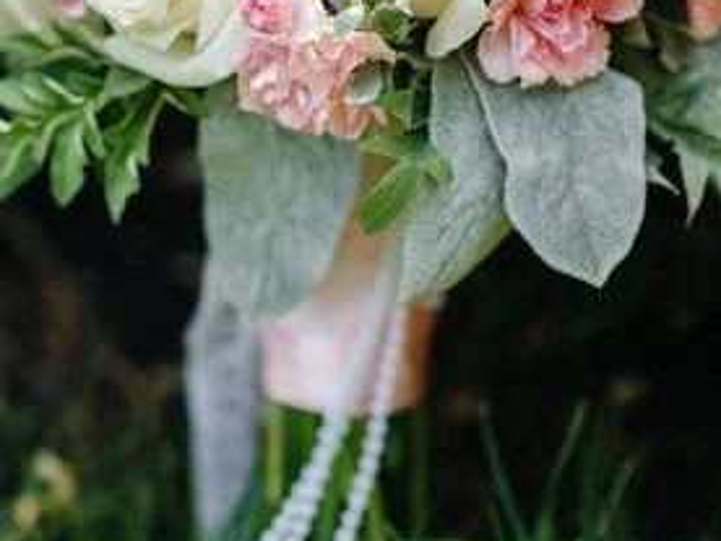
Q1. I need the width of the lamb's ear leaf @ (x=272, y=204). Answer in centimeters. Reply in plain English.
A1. The lamb's ear leaf @ (x=272, y=204) is roughly 4.5 centimetres across.

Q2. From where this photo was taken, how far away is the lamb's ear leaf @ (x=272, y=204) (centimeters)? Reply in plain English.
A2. The camera is separated from the lamb's ear leaf @ (x=272, y=204) by 72.4 centimetres.

